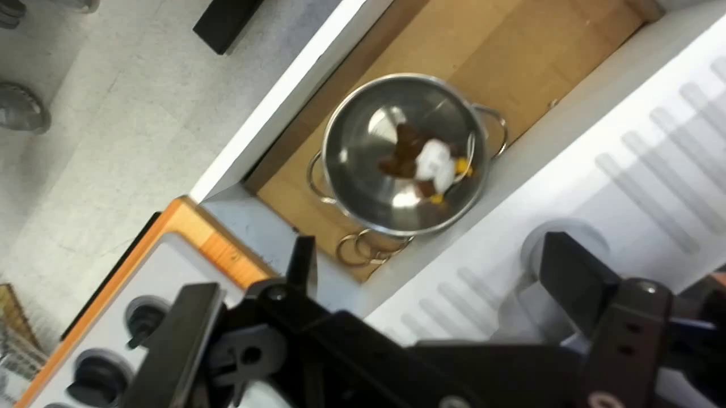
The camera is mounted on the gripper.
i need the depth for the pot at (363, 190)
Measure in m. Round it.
~0.33 m.
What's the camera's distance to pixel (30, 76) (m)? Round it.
~0.95 m.
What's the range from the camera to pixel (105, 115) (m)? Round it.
~0.94 m.
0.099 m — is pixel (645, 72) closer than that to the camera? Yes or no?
No.
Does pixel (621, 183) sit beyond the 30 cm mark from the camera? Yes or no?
No.
